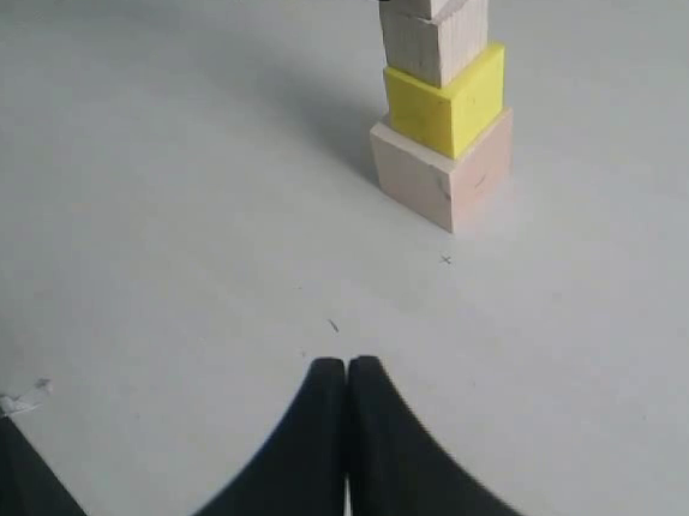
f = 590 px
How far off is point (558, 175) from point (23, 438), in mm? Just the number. 490
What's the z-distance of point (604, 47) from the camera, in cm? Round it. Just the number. 58
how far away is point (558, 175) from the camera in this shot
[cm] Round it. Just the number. 51
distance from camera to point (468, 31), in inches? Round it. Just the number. 15
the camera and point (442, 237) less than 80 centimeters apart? yes
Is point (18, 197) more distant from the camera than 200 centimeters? no
